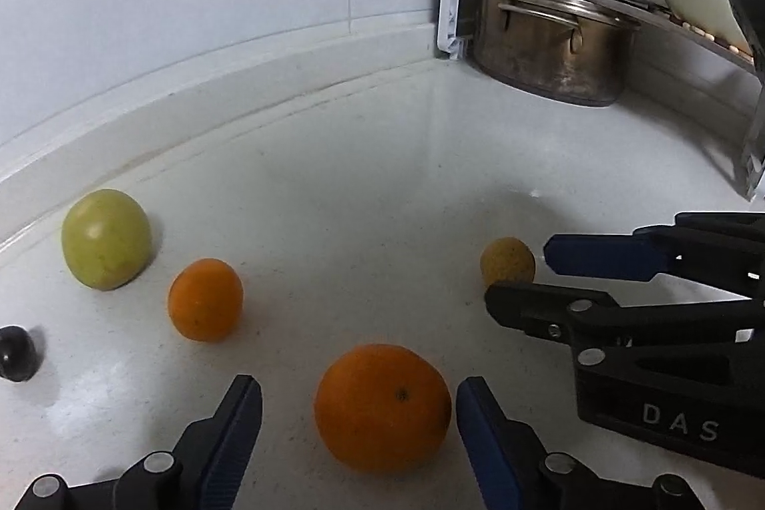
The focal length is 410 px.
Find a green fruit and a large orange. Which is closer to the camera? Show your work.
Green fruit: at (105, 227), depth ≈ 16.1 cm
Large orange: at (383, 405), depth ≈ 10.7 cm
Depths: 10.7 < 16.1
Closer to the camera: large orange
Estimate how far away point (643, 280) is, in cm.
13.5
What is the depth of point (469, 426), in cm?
9.8
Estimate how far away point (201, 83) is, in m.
0.27
